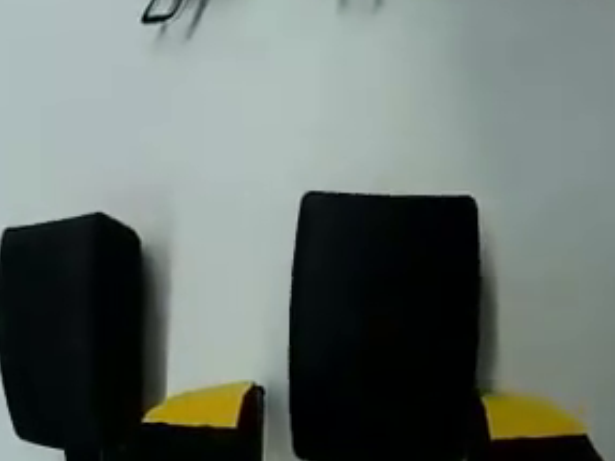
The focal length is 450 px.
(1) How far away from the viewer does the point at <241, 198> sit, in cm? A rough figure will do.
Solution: 16
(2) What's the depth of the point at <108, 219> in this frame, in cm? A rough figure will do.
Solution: 14
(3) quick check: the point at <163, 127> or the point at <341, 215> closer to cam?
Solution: point at <341, 215>
